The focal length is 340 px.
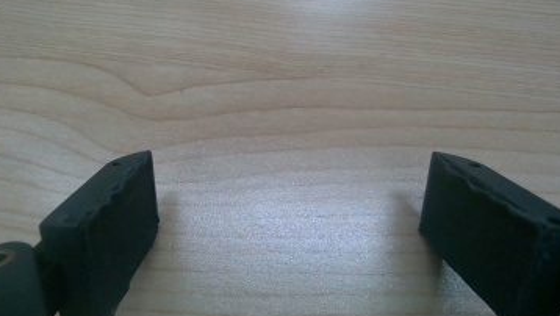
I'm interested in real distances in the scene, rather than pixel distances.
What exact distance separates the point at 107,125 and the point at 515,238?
0.390 feet

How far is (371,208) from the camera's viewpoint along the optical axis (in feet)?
0.355

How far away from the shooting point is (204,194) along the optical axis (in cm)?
10.7

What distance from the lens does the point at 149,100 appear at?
12.2 cm

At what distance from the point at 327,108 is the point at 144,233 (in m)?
0.076

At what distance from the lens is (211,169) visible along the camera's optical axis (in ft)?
0.364

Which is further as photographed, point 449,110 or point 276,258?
point 449,110

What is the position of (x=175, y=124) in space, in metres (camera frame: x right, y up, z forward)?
(-0.037, 0.012, 0.118)

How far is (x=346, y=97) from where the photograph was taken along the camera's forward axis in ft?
0.417

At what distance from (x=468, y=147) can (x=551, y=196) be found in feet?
0.092

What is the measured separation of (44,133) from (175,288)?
7.2 centimetres

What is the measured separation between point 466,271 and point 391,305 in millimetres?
26

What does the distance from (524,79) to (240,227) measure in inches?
4.85

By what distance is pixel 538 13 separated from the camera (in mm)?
153

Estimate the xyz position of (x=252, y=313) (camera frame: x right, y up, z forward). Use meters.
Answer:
(-0.008, -0.042, 0.092)

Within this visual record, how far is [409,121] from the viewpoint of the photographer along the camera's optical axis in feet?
0.407

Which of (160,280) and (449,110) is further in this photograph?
(449,110)

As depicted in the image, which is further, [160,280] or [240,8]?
[240,8]

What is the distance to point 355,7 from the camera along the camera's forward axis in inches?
5.89

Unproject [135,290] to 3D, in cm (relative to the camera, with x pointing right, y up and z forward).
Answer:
(-4.0, -3.7, 9.3)

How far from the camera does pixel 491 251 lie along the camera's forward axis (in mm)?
70
